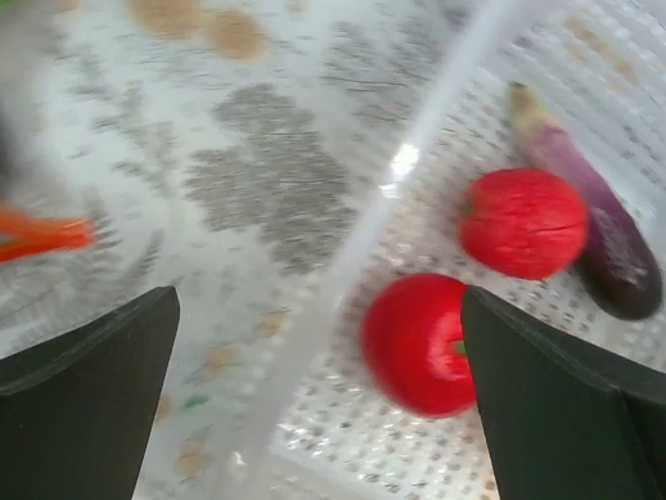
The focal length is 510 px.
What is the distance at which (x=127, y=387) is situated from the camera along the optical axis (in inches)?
4.37

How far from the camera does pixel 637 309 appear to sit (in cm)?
31.6

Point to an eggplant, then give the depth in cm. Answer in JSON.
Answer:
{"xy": [592, 221], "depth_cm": 30.6}

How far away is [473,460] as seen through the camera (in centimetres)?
33.1

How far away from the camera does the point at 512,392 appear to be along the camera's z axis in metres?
0.110

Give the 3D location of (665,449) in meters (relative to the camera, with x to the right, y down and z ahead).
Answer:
(0.040, 0.024, 0.062)

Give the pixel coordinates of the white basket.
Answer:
[424,138]

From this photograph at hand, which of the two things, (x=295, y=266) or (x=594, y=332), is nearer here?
(x=295, y=266)

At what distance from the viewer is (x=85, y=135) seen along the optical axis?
260 mm

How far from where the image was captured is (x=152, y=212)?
271 mm

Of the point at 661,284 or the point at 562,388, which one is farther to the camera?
the point at 661,284

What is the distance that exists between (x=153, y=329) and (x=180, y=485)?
0.626 feet

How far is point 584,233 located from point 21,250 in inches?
11.21

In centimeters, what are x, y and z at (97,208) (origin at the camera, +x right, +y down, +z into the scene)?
(-12.5, -2.2, 26.3)

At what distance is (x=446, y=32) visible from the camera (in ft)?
1.066

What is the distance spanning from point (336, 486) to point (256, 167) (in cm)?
19.6

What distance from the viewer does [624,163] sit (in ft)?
1.193

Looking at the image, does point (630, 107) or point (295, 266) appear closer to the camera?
point (295, 266)

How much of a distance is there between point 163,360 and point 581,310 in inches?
12.21
